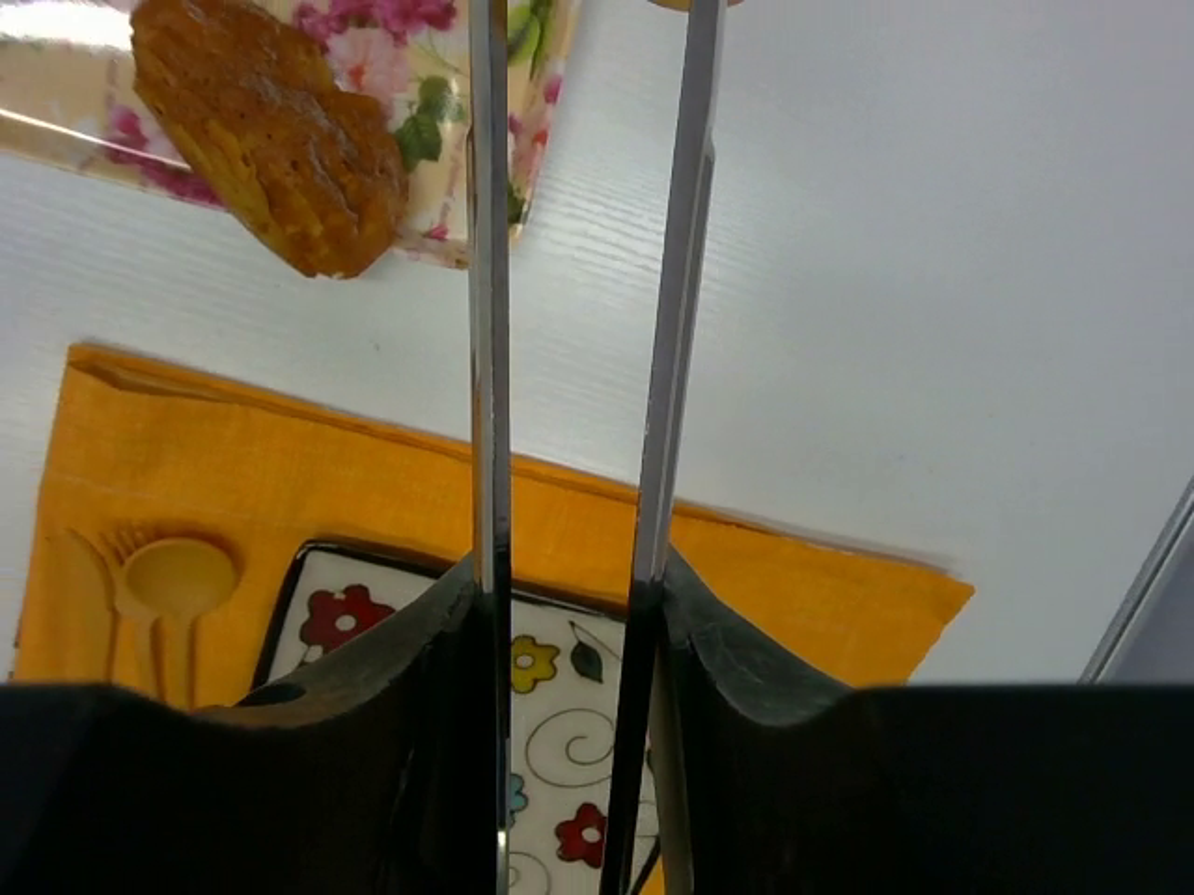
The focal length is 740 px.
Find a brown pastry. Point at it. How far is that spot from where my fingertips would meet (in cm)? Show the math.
Where the fingertips would meet: pixel (574, 548), depth: about 14.9 cm
Brown pastry: pixel (295, 150), depth: about 23.0 cm
Forward = object depth - fingertip depth = 23.0 - 14.9 = 8.1 cm
Right of the fingertips: about -9.1 cm
Down from the fingertips: about -11.4 cm
Straight-line distance = sqrt(forward^2 + right^2 + down^2) = sqrt(8.1^2 + (-9.1)^2 + (-11.4)^2) = 16.7 cm
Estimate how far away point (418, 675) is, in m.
0.078
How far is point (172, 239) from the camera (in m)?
0.270
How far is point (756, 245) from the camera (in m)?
0.312
